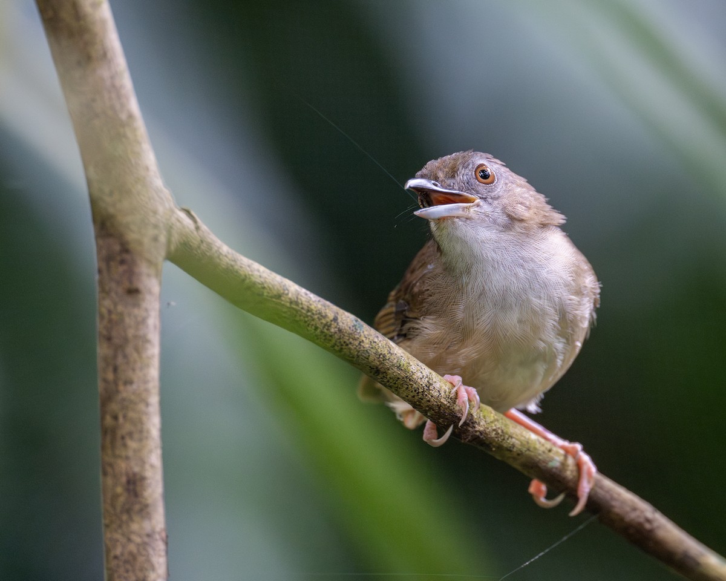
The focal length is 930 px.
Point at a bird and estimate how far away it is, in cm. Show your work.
Position in the image: (492, 298)
Edge pixels: (466, 153), (541, 505)
Apparent size = sqrt((541 - 466)^2 + (505 - 153)^2) = 360 px
Physical size ≈ 9.3 cm
Depth = focal length * physical size / apparent size = 930 * 9.3 / 360 = 24.0 cm
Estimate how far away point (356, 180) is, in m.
0.202
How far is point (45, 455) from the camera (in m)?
0.216
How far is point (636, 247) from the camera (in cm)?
21.7
